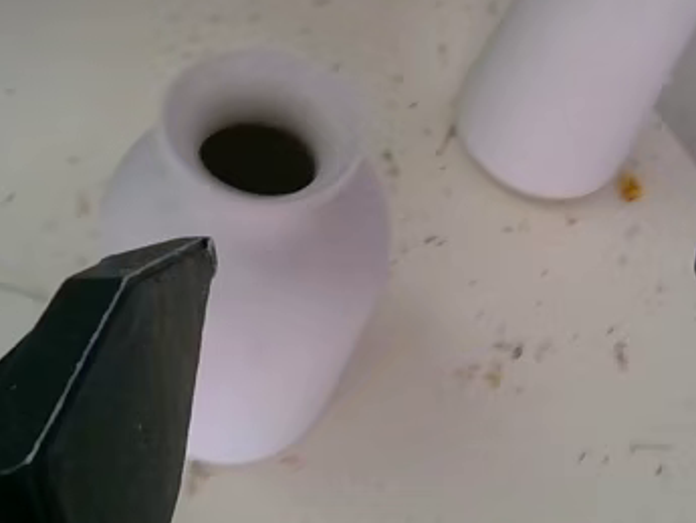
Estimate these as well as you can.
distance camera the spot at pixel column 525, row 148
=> It's roughly 33 cm from the lens.
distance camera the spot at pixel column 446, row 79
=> It's roughly 39 cm from the lens.
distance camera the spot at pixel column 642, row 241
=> It's roughly 36 cm from the lens.
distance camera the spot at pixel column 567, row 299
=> It's roughly 34 cm from the lens.
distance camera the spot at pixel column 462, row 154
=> It's roughly 37 cm from the lens.
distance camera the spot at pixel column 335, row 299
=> It's roughly 20 cm from the lens.
